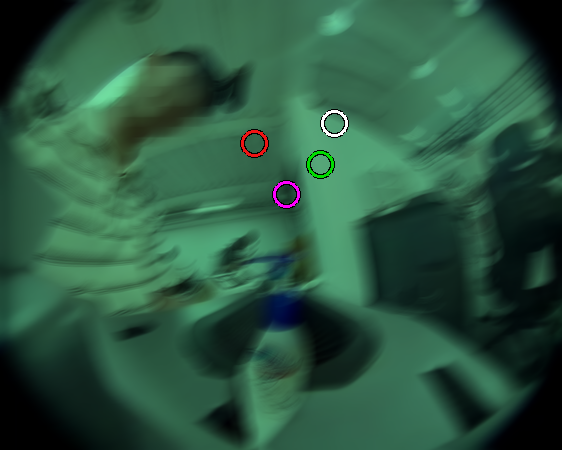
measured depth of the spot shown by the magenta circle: 11.7ft.
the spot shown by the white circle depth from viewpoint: 6.9ft.
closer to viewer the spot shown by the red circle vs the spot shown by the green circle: The spot shown by the green circle.
